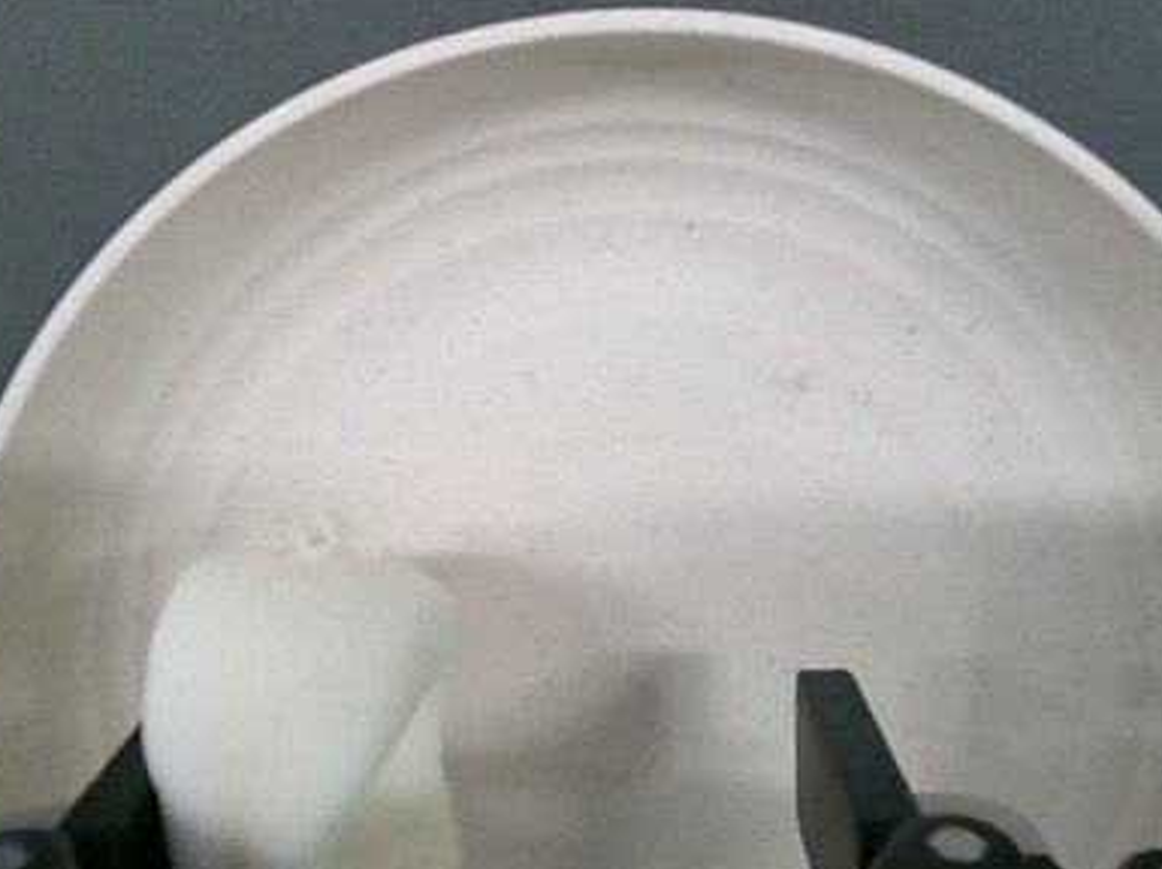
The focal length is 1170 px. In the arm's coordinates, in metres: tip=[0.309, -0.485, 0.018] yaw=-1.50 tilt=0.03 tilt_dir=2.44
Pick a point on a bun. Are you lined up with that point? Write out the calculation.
Bun: at (303, 779)
Going straight down, the gripper lands at: (531, 694)
Gap right in the picture ~ -0.020 m
Gap up in the picture ~ 0.016 m, after correcting for the viewing angle (in raw pixels, the point is below the landing spot)
Picture right, in the arm's axes = (cos(yaw), sin(yaw)) = (cos(-1.50), sin(-1.50)) = (0.071, -0.997)
Picture up, in the arm's axes = (-sin(yaw), cos(yaw)) = (0.997, 0.071)
Move = gap right * picture right + gap up * picture up = -0.020 * (0.071, -0.997) + 0.016 * (0.997, 0.071) = (0.015, 0.021) m
Goal = tip + move = (0.309, -0.485) + (0.015, 0.021) = (0.324, -0.464) m
Length of the move = sqrt(0.015**2 + 0.021**2) = 0.026 m
Lined up (within 0.02 m)? 0.026 >= 0.02, so no
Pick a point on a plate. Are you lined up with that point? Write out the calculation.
Plate: at (822, 372)
Going straight down, the gripper lands at: (531, 694)
Gap right in the picture ~ 0.047 m
Gap up in the picture ~ 0.052 m
Picture right, in the arm's axes = (cos(yaw), sin(yaw)) = (cos(-1.50), sin(-1.50)) = (0.071, -0.997)
Picture up, in the arm's axes = (-sin(yaw), cos(yaw)) = (0.997, 0.071)
Move = gap right * picture right + gap up * picture up = 0.047 * (0.071, -0.997) + 0.052 * (0.997, 0.071) = (0.055, -0.043) m
Goal = tip + move = (0.309, -0.485) + (0.055, -0.043) = (0.364, -0.528) m
Length of the move = sqrt(0.055**2 + (-0.043)**2) = 0.070 m
Lined up (within 0.02 m)? 0.070 >= 0.02, so no
